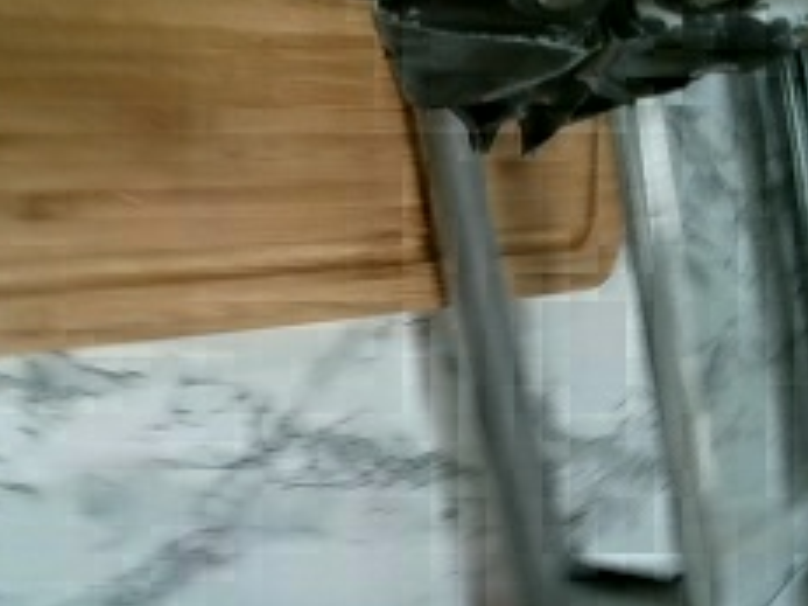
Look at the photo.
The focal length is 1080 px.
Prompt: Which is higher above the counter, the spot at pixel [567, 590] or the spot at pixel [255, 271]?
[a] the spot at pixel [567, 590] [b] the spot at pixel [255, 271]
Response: [a] the spot at pixel [567, 590]

